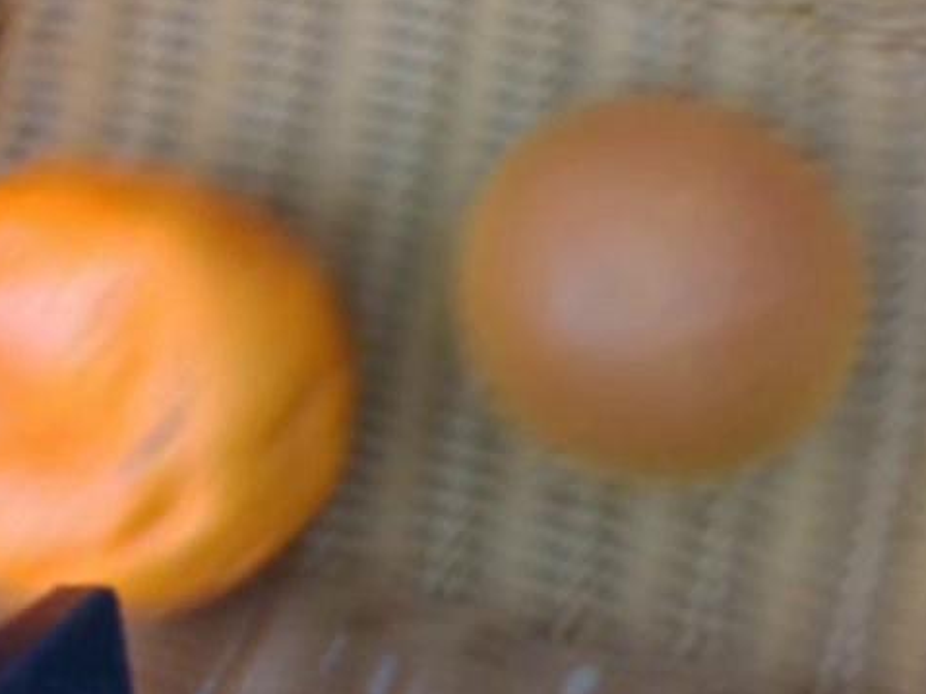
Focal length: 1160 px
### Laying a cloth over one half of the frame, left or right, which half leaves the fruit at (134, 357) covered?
Left.

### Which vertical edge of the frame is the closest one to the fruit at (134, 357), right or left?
Left.

